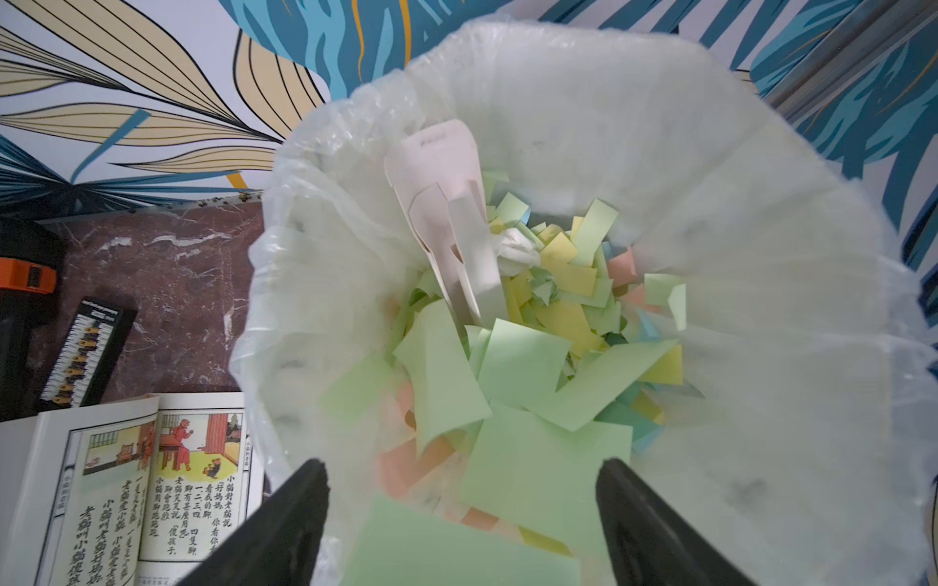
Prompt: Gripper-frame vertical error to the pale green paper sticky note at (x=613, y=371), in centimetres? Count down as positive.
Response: 3.1

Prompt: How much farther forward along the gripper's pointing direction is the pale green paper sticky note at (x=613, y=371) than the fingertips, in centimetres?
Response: 8.1

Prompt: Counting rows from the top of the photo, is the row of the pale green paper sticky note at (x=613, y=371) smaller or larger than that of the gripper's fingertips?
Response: smaller

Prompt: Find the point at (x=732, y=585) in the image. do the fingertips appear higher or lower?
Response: higher

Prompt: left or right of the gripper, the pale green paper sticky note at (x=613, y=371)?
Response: right

